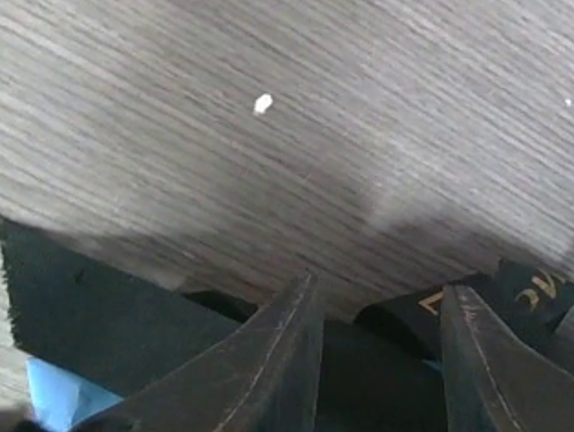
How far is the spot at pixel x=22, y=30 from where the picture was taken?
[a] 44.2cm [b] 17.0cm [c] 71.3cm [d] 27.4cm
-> [b] 17.0cm
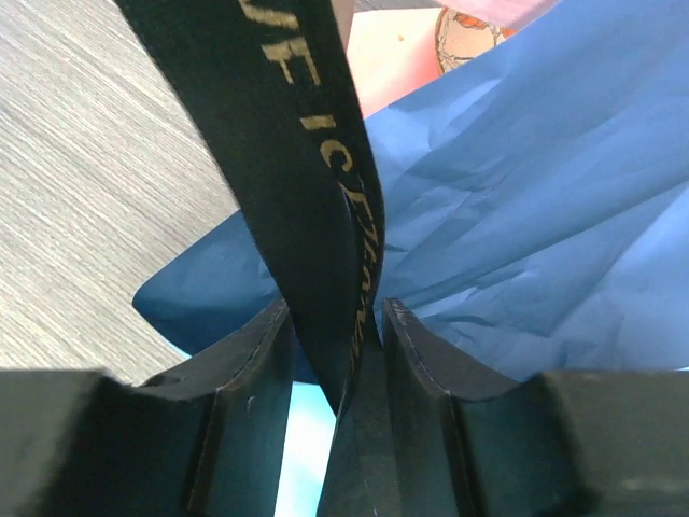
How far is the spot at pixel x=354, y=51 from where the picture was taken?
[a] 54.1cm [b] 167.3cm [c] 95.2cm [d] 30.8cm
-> [d] 30.8cm
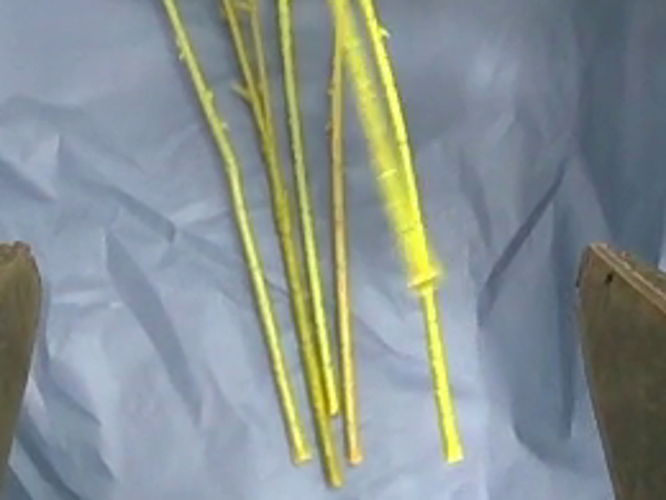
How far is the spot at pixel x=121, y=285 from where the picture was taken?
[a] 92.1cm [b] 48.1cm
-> [b] 48.1cm
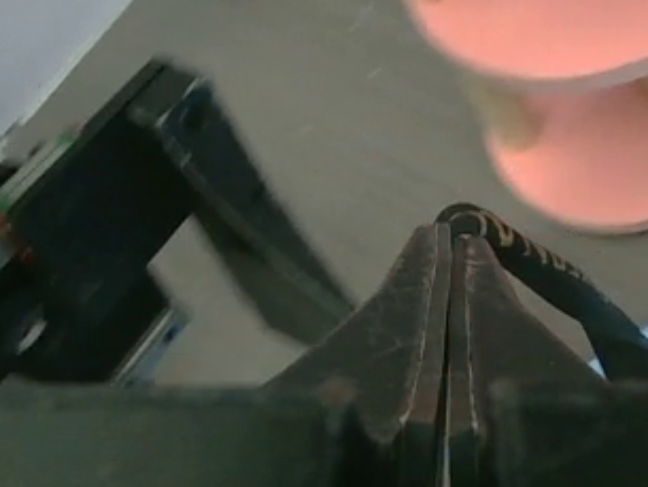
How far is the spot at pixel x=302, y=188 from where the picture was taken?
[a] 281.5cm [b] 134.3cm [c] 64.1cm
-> [c] 64.1cm
